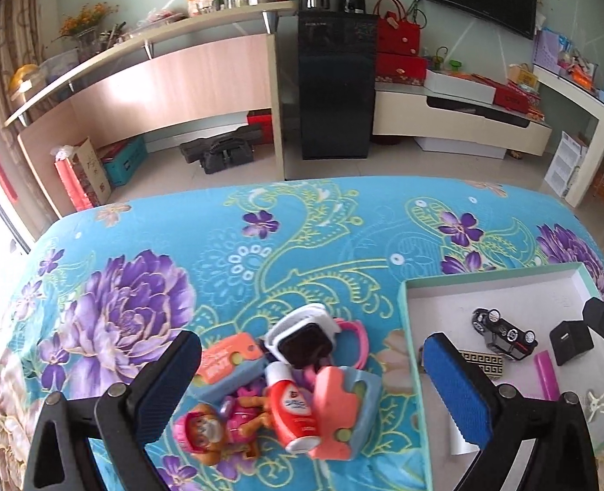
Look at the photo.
How far from the camera would you say pixel <395, 233> is? Round it. Use a full sentence.
From where the picture was taken, pixel <395, 233> is about 0.29 m away.
Of pixel <468, 233> and pixel <472, 153>, which has the smaller depth? Use a full sentence.
When pixel <468, 233> and pixel <472, 153> are compared by distance to the camera, the closer is pixel <468, 233>.
Is pixel <202, 139> in excess of 2 m from the lens? Answer yes or no.
No.
Please determine whether pixel <336, 185> is closer to the camera than pixel <274, 367>. Answer yes or no.
No.
distance camera pixel <273, 312>
Round it. Answer in a sentence.
The distance from the camera to pixel <273, 312> comes out to 0.24 m.
I'm wondering how far pixel <395, 233> is from pixel <273, 312>. Round it. Tell me briefly.
As the crow flies, pixel <273, 312> to pixel <395, 233> is 0.16 m.
